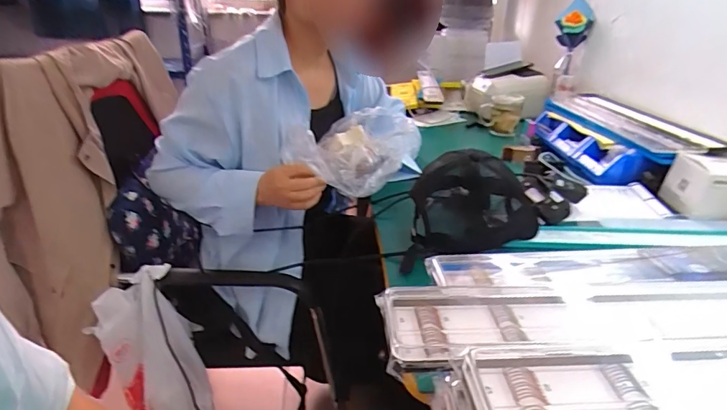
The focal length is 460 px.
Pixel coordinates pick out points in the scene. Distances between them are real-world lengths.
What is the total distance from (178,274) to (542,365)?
2.540 ft

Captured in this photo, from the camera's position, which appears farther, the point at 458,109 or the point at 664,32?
the point at 458,109

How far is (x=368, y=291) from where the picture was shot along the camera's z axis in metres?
0.924

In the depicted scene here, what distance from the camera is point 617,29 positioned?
132.3cm

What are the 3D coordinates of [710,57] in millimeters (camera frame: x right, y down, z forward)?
(1040, -442, 1364)

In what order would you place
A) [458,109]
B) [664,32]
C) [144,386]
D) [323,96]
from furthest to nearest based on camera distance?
[458,109] > [664,32] > [323,96] > [144,386]

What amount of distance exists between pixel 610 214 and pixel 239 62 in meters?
0.736

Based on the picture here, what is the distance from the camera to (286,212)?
0.888 metres

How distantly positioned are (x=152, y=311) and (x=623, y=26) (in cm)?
141.6

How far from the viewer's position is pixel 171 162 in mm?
854

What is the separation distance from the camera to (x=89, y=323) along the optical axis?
0.789 meters

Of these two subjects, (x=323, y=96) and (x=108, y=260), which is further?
(x=323, y=96)

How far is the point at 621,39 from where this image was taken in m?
1.319

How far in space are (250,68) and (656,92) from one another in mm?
1233

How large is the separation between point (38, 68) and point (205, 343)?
583mm

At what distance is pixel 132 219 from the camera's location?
84.1 cm

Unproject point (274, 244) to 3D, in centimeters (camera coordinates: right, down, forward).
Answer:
(-17.8, 7.9, 91.5)

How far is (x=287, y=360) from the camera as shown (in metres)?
0.926

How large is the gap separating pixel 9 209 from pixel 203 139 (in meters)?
0.324

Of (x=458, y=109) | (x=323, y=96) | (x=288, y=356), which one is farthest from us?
(x=458, y=109)

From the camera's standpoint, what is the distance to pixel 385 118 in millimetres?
867

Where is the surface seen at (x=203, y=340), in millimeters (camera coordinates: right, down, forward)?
(-327, 277, 931)

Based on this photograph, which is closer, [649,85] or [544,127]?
[544,127]
